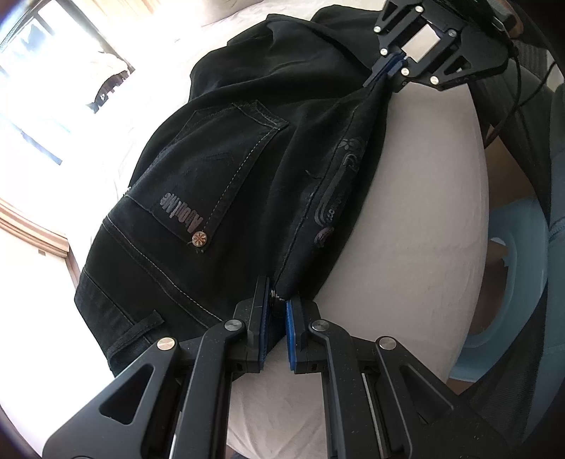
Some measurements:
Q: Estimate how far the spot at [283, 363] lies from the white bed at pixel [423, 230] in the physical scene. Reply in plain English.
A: Close to 0.122 m.
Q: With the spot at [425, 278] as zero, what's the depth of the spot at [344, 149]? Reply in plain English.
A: 0.036 m behind.
